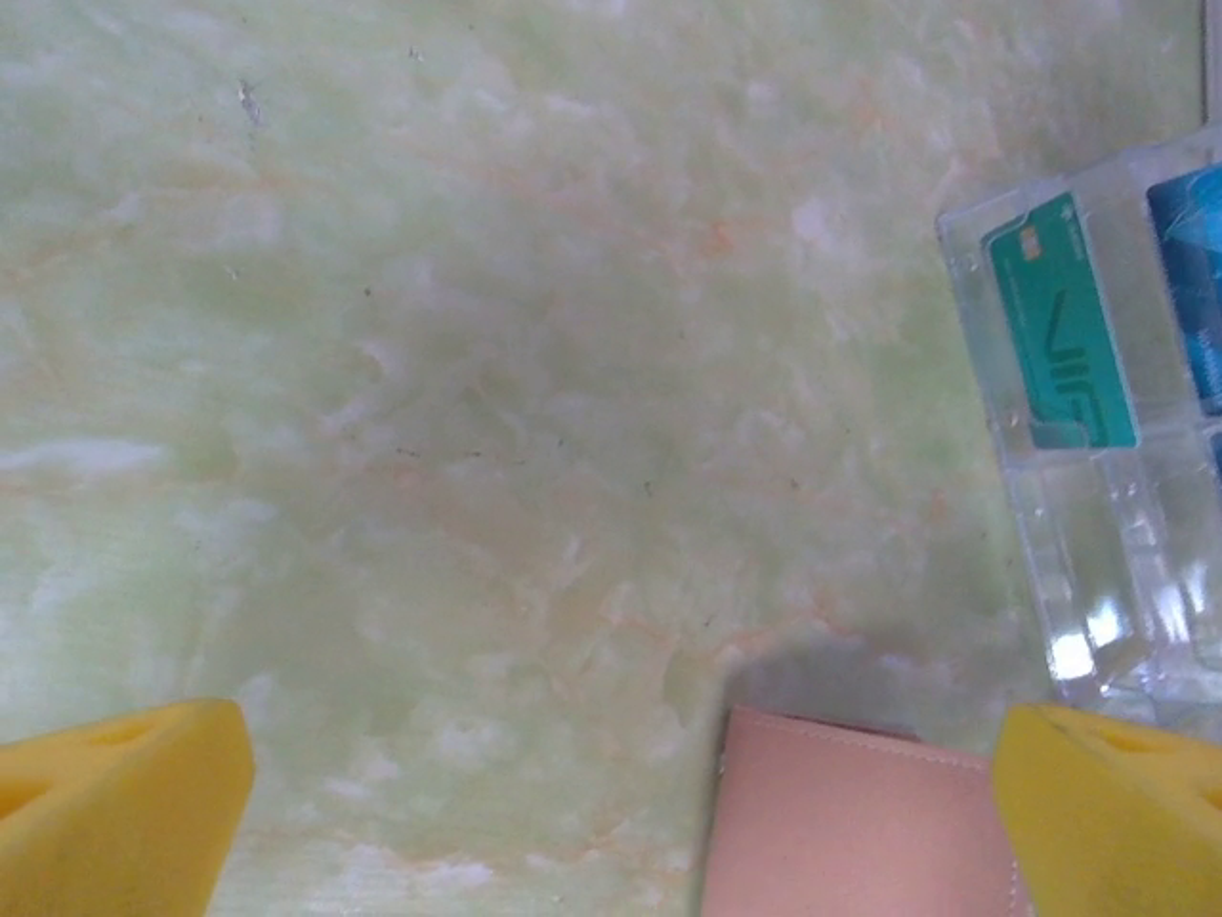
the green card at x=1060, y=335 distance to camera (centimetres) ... 27
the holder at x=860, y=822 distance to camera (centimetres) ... 18
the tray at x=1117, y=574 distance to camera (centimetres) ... 31
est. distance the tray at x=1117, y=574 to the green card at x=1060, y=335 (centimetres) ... 11
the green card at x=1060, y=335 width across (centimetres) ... 3
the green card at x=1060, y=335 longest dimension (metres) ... 0.09
